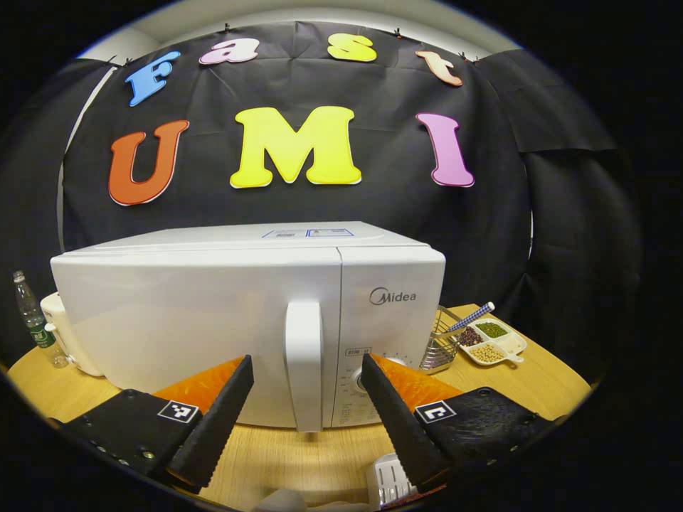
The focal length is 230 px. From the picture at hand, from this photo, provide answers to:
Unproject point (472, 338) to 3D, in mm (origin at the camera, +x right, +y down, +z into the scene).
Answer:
(270, 185, 378)

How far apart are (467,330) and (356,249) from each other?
0.410 m

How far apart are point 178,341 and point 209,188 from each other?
546mm

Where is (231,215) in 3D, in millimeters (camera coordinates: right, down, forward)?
(-296, -127, 558)

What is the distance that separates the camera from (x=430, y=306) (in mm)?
161

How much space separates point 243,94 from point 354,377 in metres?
0.840

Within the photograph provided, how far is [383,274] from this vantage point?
0.149 meters

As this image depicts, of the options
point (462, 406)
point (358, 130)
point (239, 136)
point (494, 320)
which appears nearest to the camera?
point (462, 406)

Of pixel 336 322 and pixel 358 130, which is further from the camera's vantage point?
pixel 358 130

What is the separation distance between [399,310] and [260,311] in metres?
0.098

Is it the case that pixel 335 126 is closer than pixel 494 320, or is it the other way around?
pixel 494 320

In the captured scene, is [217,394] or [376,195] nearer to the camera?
[217,394]

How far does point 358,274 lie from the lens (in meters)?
0.147

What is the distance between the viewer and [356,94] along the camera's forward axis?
56.9 cm

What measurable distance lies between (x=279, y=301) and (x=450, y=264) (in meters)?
0.678

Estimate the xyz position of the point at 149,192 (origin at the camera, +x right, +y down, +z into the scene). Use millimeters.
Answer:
(-564, -224, 474)

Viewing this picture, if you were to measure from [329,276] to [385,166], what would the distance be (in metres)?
0.573

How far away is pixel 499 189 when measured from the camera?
66.6 cm

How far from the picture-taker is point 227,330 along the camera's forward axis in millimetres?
143

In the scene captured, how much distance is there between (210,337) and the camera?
14.2 cm

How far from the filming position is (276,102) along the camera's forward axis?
0.532 meters

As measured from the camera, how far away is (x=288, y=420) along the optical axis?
18.0 centimetres

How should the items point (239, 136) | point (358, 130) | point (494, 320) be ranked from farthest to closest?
point (358, 130) → point (239, 136) → point (494, 320)
